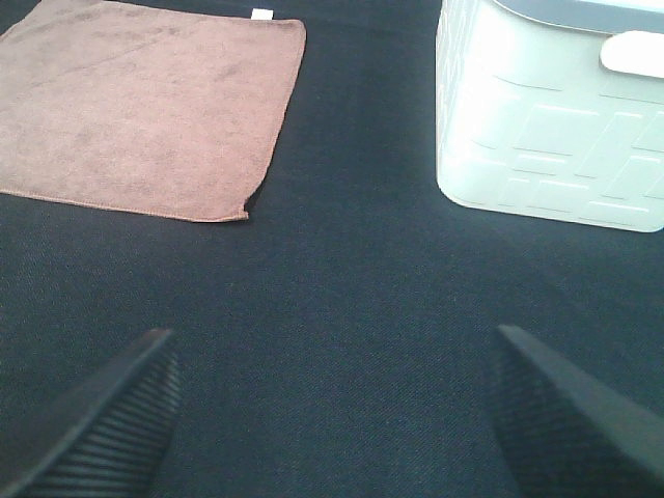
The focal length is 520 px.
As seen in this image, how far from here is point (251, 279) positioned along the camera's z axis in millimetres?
416

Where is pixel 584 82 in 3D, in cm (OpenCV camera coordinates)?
(16.9, -9.9, 35.0)

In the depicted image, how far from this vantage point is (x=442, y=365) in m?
0.378

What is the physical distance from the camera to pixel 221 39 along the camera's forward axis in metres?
0.632

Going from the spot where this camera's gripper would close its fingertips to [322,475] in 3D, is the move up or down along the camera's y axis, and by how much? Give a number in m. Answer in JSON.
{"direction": "down", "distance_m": 0.122}

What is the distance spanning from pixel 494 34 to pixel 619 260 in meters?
0.233

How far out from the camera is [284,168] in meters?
0.499

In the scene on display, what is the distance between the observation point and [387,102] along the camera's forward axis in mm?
574

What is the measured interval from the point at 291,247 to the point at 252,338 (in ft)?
0.293

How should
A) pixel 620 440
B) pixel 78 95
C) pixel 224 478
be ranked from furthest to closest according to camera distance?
pixel 78 95 → pixel 224 478 → pixel 620 440

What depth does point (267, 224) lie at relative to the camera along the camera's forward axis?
45.3 centimetres

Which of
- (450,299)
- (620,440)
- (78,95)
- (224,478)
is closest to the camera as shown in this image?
(620,440)

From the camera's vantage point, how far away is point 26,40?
602 millimetres

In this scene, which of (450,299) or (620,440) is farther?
(450,299)

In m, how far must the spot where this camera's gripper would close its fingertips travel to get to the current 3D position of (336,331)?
0.274

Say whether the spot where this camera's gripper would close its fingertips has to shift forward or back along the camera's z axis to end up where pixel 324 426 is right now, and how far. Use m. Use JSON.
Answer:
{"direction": "forward", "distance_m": 0.225}

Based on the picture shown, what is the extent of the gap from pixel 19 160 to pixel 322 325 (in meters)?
0.325

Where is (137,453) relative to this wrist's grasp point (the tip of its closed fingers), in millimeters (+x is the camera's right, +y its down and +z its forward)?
(-36, 9, -25)

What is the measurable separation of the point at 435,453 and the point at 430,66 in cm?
44.6

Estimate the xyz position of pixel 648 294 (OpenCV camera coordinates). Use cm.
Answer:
(25.9, 5.2, 43.0)

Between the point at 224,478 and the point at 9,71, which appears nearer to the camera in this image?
the point at 224,478

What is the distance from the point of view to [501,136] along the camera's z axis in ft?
1.313

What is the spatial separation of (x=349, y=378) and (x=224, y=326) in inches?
3.94

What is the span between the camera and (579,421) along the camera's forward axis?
0.274ft

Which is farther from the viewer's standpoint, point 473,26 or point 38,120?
point 38,120

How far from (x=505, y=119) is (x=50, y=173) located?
0.396 meters

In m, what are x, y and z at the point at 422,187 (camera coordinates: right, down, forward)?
(0.086, -0.042, 0.494)
